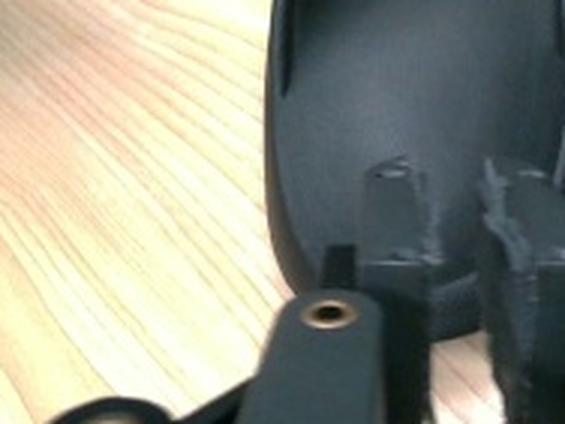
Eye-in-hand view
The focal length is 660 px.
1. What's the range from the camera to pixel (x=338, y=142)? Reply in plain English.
Pixel (x=338, y=142) has a depth from the camera of 6.6 inches.
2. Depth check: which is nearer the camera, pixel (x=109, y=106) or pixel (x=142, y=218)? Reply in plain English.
In the comparison between pixel (x=109, y=106) and pixel (x=142, y=218), the closer to the camera is pixel (x=142, y=218).
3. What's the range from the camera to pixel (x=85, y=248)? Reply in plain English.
From where the picture was taken, pixel (x=85, y=248) is about 8.8 inches away.
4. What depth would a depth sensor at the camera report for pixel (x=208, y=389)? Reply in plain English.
In camera coordinates, pixel (x=208, y=389) has a depth of 7.0 inches.
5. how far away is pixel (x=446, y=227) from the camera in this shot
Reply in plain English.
Seen from the camera, pixel (x=446, y=227) lies at a depth of 5.4 inches.
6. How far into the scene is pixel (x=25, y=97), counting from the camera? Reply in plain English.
Pixel (x=25, y=97) lies at roughly 11.0 inches from the camera.
